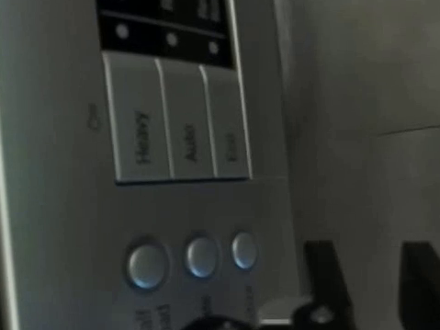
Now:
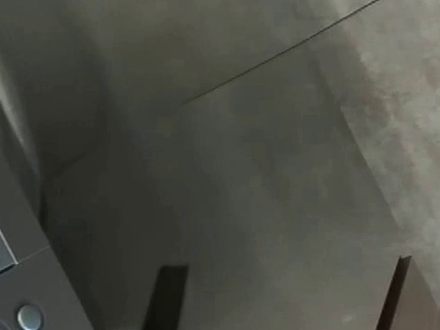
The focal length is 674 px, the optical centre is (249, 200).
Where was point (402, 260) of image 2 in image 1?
out of view
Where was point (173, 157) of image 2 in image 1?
[342, 186]
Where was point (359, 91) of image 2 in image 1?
out of view
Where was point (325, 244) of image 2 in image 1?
out of view
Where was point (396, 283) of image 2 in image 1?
out of view
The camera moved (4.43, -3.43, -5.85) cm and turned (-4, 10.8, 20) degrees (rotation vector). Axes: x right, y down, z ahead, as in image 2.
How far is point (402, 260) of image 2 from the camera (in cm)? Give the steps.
In image 1: out of view, so can't triangulate
Depth by eye ≈ 84.5 cm
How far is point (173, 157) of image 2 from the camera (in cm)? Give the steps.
In image 1: (342, 186)
Lens distortion: small
With the camera's turn undone = (342, 186) rotated by (4, -10.8, -20) degrees = (198, 131)
Disparity in y = 131 − 157 = -26 px
Pixels from centre = 131 − 200 = -69 px
Depth = (focal length × move down − pixels from centre × move ahead) / disparity = (674 × (-3.43) − (-69) × (-5.85)) / (-26) = (-2311.82 − 403.65) / (-26) = -2715.47 / (-26) = 104.4 cm
